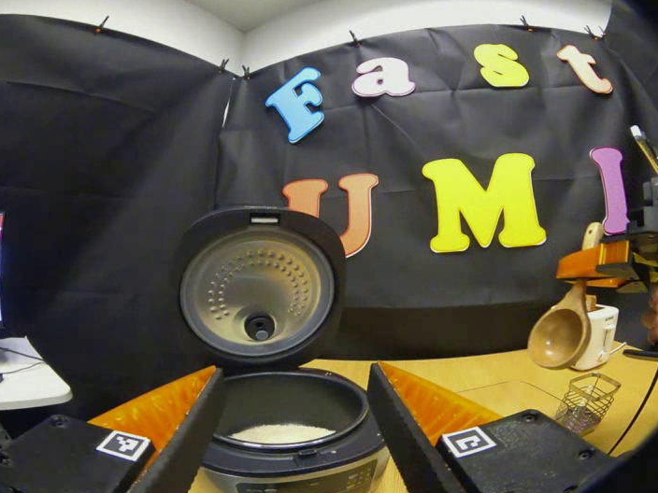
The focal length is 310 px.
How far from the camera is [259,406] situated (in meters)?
0.322

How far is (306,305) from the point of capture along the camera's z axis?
1.228 ft

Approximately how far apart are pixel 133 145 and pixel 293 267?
82.5 cm

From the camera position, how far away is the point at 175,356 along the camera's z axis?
86.2 cm

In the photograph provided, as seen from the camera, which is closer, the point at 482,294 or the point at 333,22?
the point at 482,294

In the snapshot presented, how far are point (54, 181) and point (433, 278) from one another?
1118 mm

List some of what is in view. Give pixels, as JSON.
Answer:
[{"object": "wooden spoon", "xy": [560, 331]}, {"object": "small wire basket", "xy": [588, 401]}]

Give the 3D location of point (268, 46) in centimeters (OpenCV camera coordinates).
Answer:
(-32.0, -135.1, 135.1)

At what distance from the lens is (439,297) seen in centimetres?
74.6

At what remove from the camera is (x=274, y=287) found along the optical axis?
1.166ft

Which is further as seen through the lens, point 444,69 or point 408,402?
point 444,69

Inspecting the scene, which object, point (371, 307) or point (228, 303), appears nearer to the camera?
point (228, 303)

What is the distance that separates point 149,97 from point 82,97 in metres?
0.258

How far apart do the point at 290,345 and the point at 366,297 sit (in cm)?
47.0

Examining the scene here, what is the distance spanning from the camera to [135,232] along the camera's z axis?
31.19 inches

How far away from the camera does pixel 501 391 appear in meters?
0.462

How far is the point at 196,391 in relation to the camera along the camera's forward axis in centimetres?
11.2

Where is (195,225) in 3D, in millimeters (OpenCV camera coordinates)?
(-137, -25, 284)
